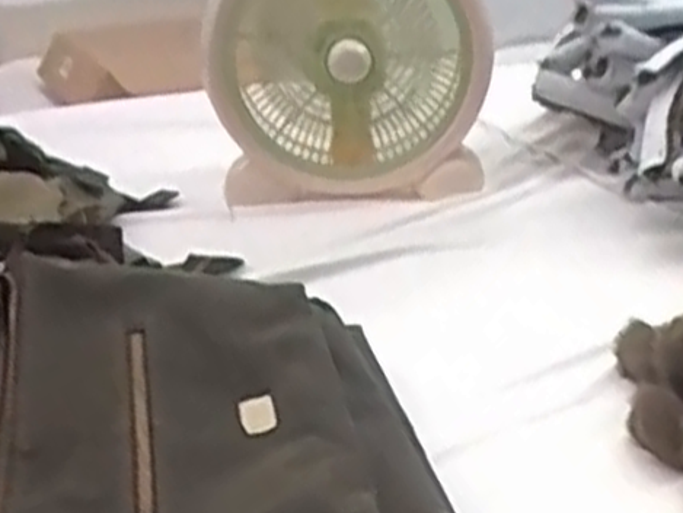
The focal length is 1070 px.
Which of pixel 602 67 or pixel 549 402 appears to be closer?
pixel 549 402

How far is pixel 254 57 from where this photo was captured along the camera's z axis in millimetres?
1032

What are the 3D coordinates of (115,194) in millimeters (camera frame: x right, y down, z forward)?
(-223, -61, 1073)

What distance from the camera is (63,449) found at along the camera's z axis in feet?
1.89

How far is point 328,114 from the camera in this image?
1094 millimetres

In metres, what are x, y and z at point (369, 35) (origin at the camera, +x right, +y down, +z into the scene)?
(0.027, -0.215, 1.042)

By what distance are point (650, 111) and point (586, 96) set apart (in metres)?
0.14

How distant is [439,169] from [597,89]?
0.645 feet

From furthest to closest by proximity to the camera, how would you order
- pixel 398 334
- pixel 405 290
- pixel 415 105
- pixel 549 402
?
pixel 415 105 → pixel 405 290 → pixel 398 334 → pixel 549 402

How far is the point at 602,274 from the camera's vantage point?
3.070 feet

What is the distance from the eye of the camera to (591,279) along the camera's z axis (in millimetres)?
925

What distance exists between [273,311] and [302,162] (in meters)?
0.41

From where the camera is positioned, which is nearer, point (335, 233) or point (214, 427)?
point (214, 427)

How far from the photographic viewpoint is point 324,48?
99.9cm

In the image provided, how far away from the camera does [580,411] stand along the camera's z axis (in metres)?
0.71

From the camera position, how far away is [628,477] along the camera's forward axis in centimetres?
64.7

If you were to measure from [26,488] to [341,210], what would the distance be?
537 mm

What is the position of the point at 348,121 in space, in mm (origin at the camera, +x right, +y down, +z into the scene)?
(7, -138, 1096)

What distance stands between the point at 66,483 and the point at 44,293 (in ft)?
0.50

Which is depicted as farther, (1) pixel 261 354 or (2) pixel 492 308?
(2) pixel 492 308

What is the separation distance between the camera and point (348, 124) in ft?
3.61

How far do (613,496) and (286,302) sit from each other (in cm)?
23.4

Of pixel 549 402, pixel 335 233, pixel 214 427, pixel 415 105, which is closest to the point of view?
pixel 214 427
